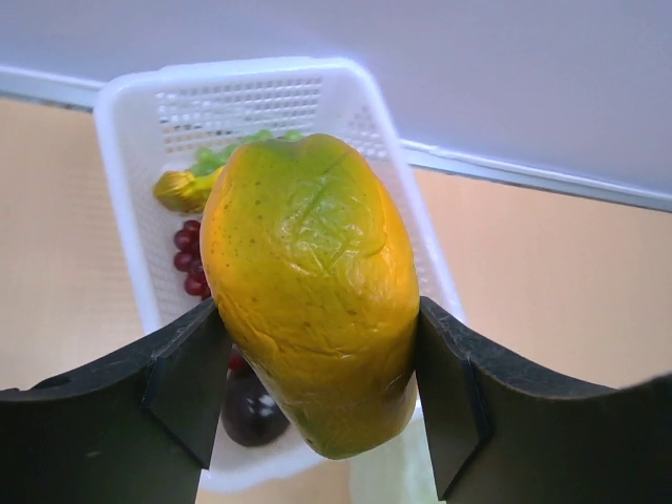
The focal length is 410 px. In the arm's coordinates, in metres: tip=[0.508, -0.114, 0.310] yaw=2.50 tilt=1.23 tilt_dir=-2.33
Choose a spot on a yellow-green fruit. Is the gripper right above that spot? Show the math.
Yellow-green fruit: at (310, 284)
Spot straight below the gripper: (322, 302)
Error right in the image ≈ -0.016 m
Error up in the image ≈ -0.006 m, after correcting for the viewing angle (in raw pixels, the point is above the landing spot)
Image right, in the arm's axes = (cos(yaw), sin(yaw)) = (cos(2.50), sin(2.50)) = (-0.801, 0.598)
Image up, in the arm's axes = (-sin(yaw), cos(yaw)) = (-0.598, -0.801)
Move = error right × image right + error up × image up = -0.016 × (-0.801, 0.598) + (-0.006) × (-0.598, -0.801) = (0.016, -0.005) m
Target = tip + move = (0.508, -0.114) + (0.016, -0.005) = (0.524, -0.119) m
Distance to move = √(0.016² + (-0.005)²) = 0.017 m
Lined up (within 0.02 m)? 0.017 < 0.02, so yes
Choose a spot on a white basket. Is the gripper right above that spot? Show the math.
White basket: at (252, 71)
Spot straight below the gripper: (322, 302)
Error right in the image ≈ -0.021 m
Error up in the image ≈ 0.257 m
Image right, in the arm's axes = (cos(yaw), sin(yaw)) = (cos(2.50), sin(2.50)) = (-0.801, 0.598)
Image up, in the arm's axes = (-sin(yaw), cos(yaw)) = (-0.598, -0.801)
Move = error right × image right + error up × image up = -0.021 × (-0.801, 0.598) + 0.257 × (-0.598, -0.801) = (-0.137, -0.218) m
Target = tip + move = (0.508, -0.114) + (-0.137, -0.218) = (0.371, -0.332) m
Distance to move = √((-0.137)² + (-0.218)²) = 0.257 m
Lined up (within 0.02 m)? 0.257 ≥ 0.02, so no
